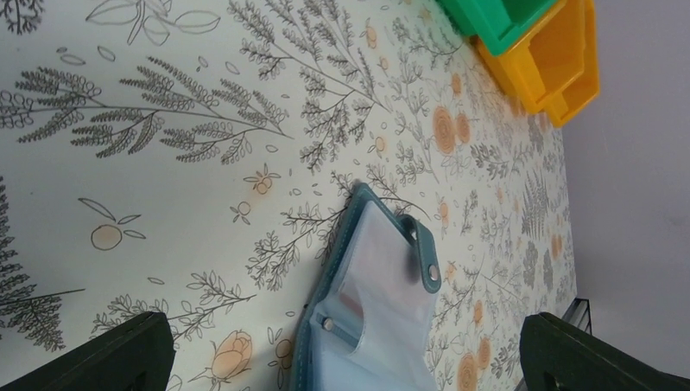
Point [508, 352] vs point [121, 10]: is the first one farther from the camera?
yes
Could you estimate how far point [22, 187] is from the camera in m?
0.100 meters
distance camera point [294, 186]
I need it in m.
0.177 meters
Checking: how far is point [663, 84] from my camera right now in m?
0.653 meters
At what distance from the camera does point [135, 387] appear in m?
0.082 meters
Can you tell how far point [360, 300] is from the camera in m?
0.176 meters
